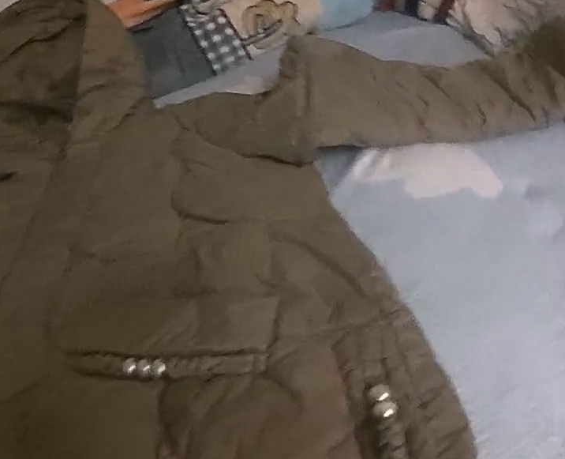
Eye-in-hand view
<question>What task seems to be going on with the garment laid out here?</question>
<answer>It looks like the garment is spread out to be folded or straightened.</answer>
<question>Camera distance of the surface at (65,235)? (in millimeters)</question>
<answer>About 399mm</answer>
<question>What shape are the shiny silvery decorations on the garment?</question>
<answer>They are round, like small beads.</answer>
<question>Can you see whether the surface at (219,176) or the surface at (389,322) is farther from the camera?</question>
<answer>The surface at (219,176)</answer>
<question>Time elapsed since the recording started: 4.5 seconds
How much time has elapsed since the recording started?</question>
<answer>4.5 seconds</answer>
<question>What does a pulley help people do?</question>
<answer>A pulley helps people lift heavy loads by using a rope over a wheel.</answer>
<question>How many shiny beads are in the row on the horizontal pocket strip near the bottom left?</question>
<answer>There are three shiny beads on that strip.</answer>
